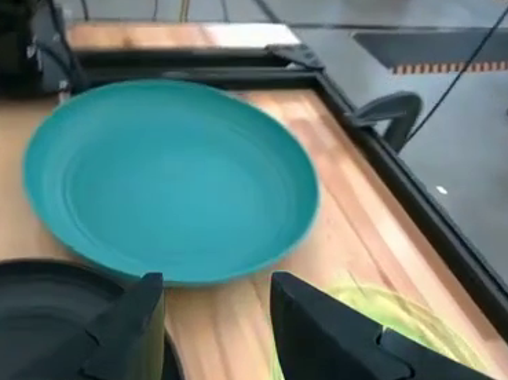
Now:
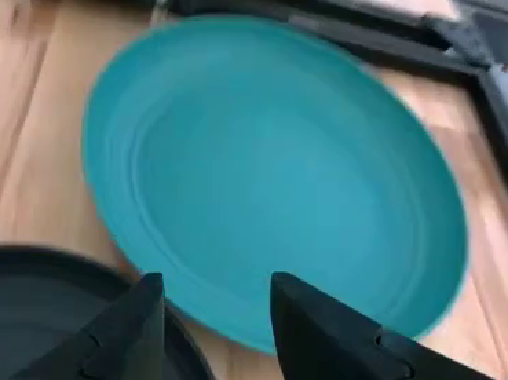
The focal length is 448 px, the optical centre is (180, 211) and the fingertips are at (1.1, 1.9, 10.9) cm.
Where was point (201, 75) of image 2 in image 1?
[103, 128]
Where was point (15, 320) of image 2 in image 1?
[8, 315]
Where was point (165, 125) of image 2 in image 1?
[85, 168]
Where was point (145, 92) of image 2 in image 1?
[64, 150]
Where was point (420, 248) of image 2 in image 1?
[291, 198]
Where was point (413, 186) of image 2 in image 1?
[277, 160]
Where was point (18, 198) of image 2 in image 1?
out of view
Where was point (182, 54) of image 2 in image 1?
[85, 118]
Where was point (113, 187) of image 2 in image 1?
[55, 215]
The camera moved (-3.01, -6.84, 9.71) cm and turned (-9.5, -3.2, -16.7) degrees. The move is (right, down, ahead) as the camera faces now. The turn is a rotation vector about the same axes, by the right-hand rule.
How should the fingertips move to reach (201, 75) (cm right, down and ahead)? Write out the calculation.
Same point in image 1: (103, 128)
Lens distortion: small
With the camera's turn undone = (103, 128) rotated by (9.5, 3.2, 16.7) degrees = (164, 34)
Shift in y = 34 - 75 = -41 px
Pixels from centre = 34 - 211 = -177 px
Depth = (focal length * move down - pixels from centre * move ahead) / shift = (448 * (-6.84) - (-177) * 9.71) / (-41) = (-3064.32 - (-1718.67)) / (-41) = -1345.65 / (-41) = 32.8 cm
Right of the camera = (x - centre x) * depth / focal length = (201 - 180) * 32.8 / 448 = 1.5 cm
Down from the camera = (y - centre y) * depth / focal length = (75 - 211) * 32.8 / 448 = -10.0 cm
From the fingertips = (right, down, depth) - fingertips = (1.5, -10.0, 32.8) - (1.1, 1.9, 10.9) = (0.4, -11.9, 21.9) cm
Between the fingers? no
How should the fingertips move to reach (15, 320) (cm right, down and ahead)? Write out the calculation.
Same point in image 1: (8, 315)
Lens distortion: small
With the camera's turn undone = (8, 315) rotated by (9.5, 3.2, 16.7) degrees = (27, 191)
Shift in y = 191 - 320 = -129 px
Pixels from centre = 191 - 211 = -20 px
Depth = (focal length * move down - pixels from centre * move ahead) / shift = (448 * (-6.84) - (-20) * 9.71) / (-129) = (-3064.32 - (-194.2)) / (-129) = -2870.12 / (-129) = 22.2 cm
Right of the camera = (x - centre x) * depth / focal length = (15 - 180) * 22.2 / 448 = -8.2 cm
Down from the camera = (y - centre y) * depth / focal length = (320 - 211) * 22.2 / 448 = 5.4 cm
From the fingertips = (right, down, depth) - fingertips = (-8.2, 5.4, 22.2) - (1.1, 1.9, 10.9) = (-9.3, 3.5, 11.3) cm
Between the fingers? no
